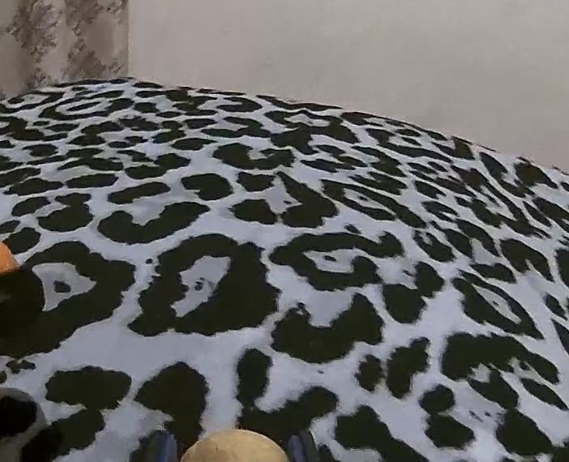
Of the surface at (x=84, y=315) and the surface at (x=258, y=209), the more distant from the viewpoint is the surface at (x=258, y=209).
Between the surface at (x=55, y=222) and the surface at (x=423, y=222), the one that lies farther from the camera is the surface at (x=423, y=222).
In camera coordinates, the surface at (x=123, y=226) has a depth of 27.4 cm.
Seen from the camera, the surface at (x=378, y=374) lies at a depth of 21.4 cm.
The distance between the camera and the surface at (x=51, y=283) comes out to 23.2 cm.
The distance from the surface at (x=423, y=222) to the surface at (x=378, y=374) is 14.1 cm.
